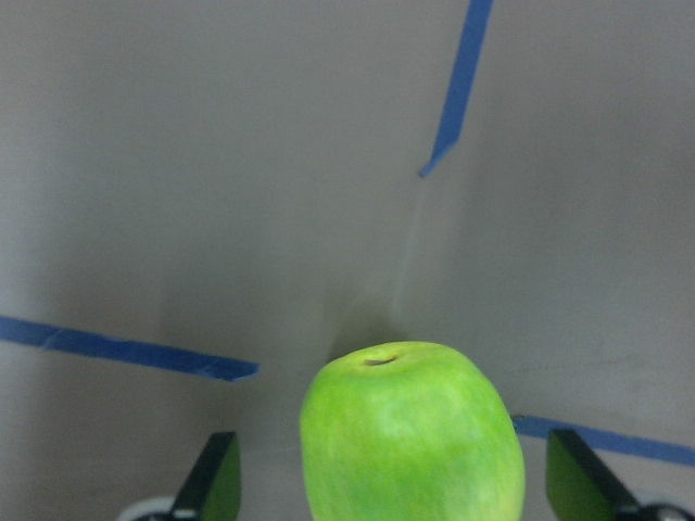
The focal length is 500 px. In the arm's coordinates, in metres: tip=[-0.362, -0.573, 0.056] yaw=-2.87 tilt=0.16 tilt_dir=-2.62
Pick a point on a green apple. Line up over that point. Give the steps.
Green apple: at (413, 434)
Spot straight below the gripper: (389, 442)
Gap right in the image ~ 0.007 m
Gap up in the image ~ 0.003 m
Image right, in the arm's axes = (cos(yaw), sin(yaw)) = (cos(-2.87), sin(-2.87)) = (-0.963, -0.268)
Image up, in the arm's axes = (-sin(yaw), cos(yaw)) = (0.268, -0.963)
Move = gap right * image right + gap up * image up = 0.007 * (-0.963, -0.268) + 0.003 * (0.268, -0.963) = (-0.006, -0.005) m
New position = tip + move = (-0.362, -0.573) + (-0.006, -0.005) = (-0.368, -0.578) m
Length of the move = sqrt((-0.006)**2 + (-0.005)**2) = 0.008 m
Lined up before moving (within 0.02 m)? 0.008 < 0.02, so yes
